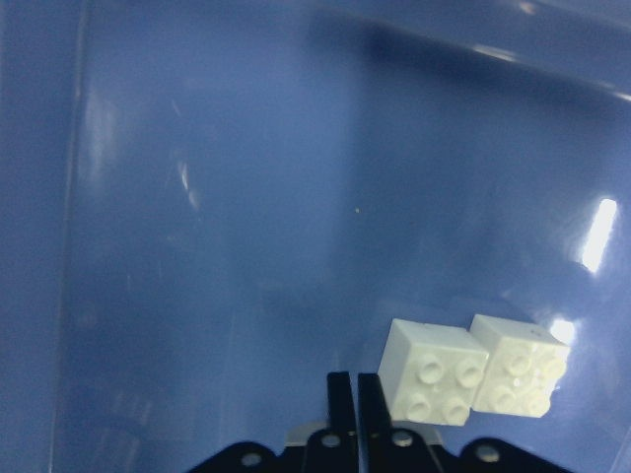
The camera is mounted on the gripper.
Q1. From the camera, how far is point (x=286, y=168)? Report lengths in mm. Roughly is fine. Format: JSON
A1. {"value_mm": 154}

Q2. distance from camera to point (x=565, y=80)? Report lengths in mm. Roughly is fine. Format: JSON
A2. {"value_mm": 165}

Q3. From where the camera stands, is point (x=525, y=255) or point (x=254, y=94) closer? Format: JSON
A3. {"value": "point (x=254, y=94)"}

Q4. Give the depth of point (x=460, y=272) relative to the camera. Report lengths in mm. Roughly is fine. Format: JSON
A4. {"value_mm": 179}

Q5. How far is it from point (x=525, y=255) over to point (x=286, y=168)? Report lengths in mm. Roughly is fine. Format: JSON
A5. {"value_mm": 102}

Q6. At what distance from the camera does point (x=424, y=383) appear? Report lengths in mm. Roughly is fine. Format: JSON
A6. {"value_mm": 163}

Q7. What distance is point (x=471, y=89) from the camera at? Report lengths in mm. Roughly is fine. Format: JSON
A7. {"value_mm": 159}

